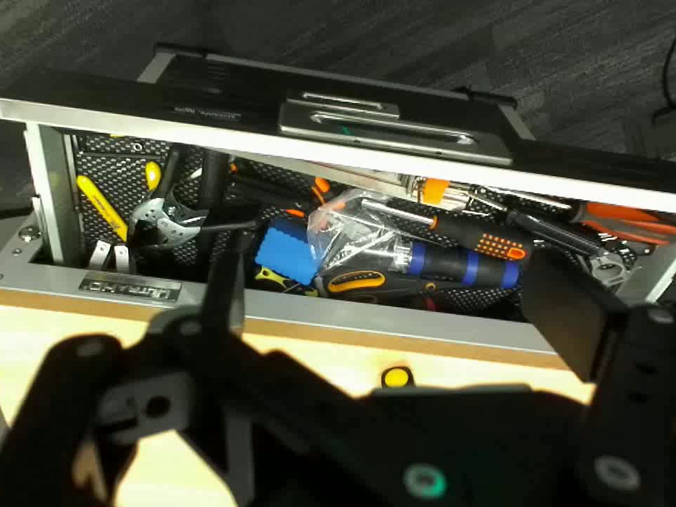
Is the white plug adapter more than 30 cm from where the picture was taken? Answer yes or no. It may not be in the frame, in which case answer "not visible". not visible
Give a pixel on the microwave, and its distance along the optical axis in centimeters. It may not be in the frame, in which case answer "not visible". not visible
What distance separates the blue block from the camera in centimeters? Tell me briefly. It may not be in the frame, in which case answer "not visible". Maybe 54.9 cm.
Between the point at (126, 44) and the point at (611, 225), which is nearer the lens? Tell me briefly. Looks like the point at (611, 225).
